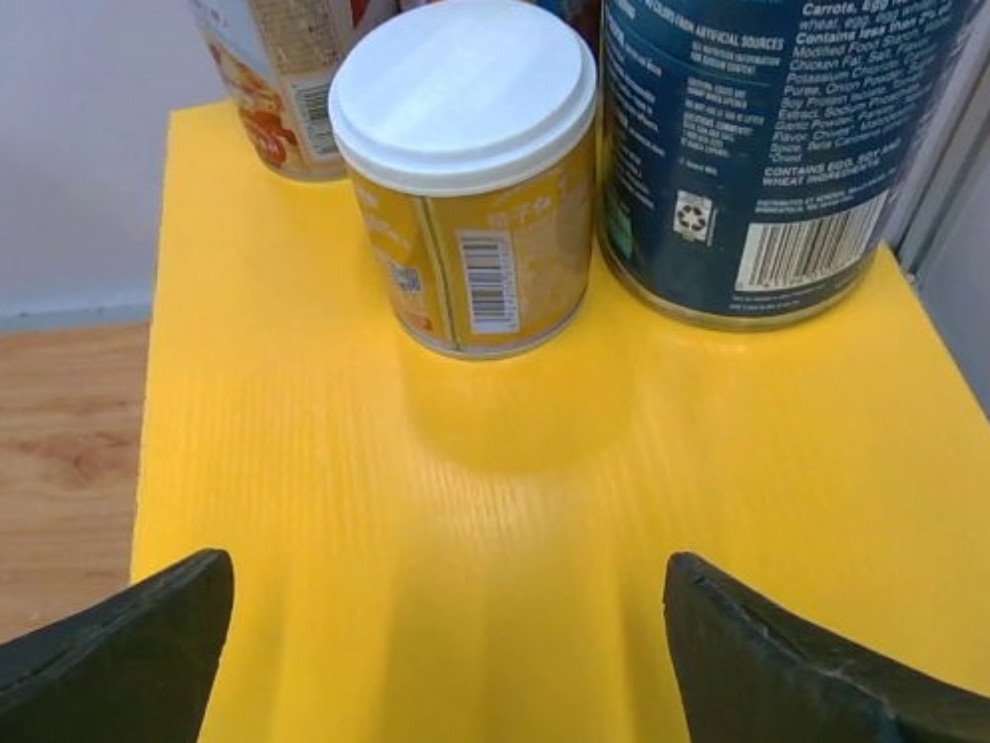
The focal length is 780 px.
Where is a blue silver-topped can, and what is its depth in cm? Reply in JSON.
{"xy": [765, 118], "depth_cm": 16.7}
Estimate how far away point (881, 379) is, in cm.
21.6
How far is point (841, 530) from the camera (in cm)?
19.6
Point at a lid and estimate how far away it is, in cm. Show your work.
Position in the image: (465, 96)
Endpoints: (329, 96), (594, 96)
Size in pixels = 594 − 329 = 265 px
Real size ≈ 6.4 cm
Distance = focal length × real size ÷ size in pixels = 780 × 6.4 ÷ 265 = 18.8 cm
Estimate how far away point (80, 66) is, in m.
0.555
